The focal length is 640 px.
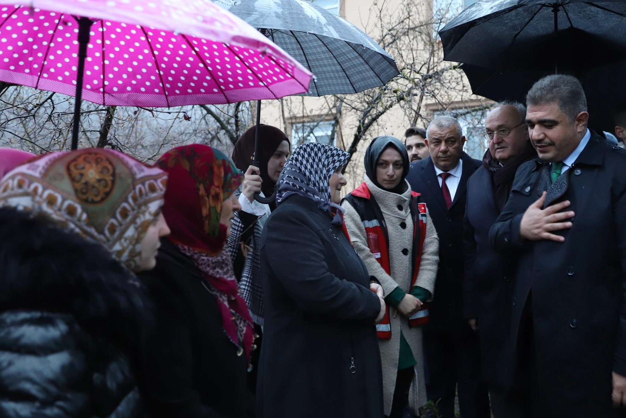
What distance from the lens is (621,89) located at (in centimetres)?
458

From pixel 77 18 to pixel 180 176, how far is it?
2.85 feet

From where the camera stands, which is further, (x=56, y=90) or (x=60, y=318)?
(x=56, y=90)

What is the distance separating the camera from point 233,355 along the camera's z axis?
2115mm

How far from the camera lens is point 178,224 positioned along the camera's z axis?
214cm

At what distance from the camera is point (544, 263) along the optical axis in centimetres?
312

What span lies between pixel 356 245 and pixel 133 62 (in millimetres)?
1925

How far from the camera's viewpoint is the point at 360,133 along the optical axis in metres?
8.37

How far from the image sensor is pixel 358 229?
169 inches

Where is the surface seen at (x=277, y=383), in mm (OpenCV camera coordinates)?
(-176, 874, 3166)

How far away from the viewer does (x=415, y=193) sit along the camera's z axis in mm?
4703

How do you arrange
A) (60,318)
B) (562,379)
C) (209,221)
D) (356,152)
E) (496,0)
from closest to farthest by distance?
(60,318)
(209,221)
(562,379)
(496,0)
(356,152)

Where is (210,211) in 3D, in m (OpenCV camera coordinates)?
(-0.36, 0.01, 2.22)

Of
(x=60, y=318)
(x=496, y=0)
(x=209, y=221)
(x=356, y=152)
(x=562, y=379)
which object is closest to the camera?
(x=60, y=318)

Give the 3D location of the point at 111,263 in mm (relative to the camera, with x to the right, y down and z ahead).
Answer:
(-477, 129, 1512)

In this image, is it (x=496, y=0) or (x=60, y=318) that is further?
(x=496, y=0)

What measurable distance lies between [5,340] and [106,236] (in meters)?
0.37

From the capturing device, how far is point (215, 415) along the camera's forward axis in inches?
75.3

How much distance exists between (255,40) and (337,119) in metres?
7.35

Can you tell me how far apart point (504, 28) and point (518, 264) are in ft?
5.68

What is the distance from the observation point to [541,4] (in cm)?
365

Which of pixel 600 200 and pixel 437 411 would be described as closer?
pixel 600 200

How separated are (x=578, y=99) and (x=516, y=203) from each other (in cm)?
63
